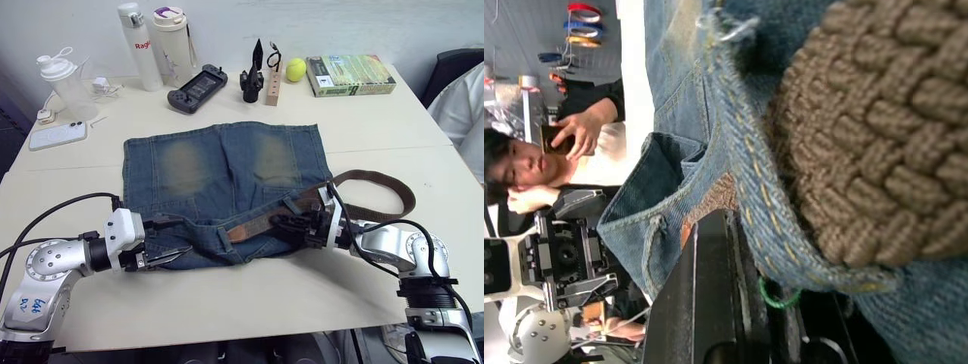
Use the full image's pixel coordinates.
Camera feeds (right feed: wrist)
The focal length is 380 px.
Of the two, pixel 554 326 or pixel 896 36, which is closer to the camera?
pixel 896 36

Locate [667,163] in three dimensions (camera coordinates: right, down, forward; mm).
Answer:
(-33, -10, 212)

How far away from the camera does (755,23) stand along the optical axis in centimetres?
6.8

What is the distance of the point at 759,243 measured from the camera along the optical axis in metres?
0.062

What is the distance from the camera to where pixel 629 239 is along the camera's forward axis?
0.180 metres

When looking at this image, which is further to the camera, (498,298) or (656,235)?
(498,298)

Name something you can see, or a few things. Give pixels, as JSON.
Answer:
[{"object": "person", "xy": [533, 169]}]

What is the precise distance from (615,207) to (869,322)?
0.520ft

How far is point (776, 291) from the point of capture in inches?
2.50

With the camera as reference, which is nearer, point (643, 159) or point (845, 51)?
point (845, 51)

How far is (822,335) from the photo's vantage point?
5.9cm

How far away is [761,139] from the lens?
0.062 metres

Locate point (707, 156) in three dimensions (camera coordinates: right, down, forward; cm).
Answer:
(-0.7, -0.9, 13.7)

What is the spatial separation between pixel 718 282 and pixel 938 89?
0.145 ft

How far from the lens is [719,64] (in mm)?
67

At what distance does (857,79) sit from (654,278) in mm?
135

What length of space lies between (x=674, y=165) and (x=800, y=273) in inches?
6.32

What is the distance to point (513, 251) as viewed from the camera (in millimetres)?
266
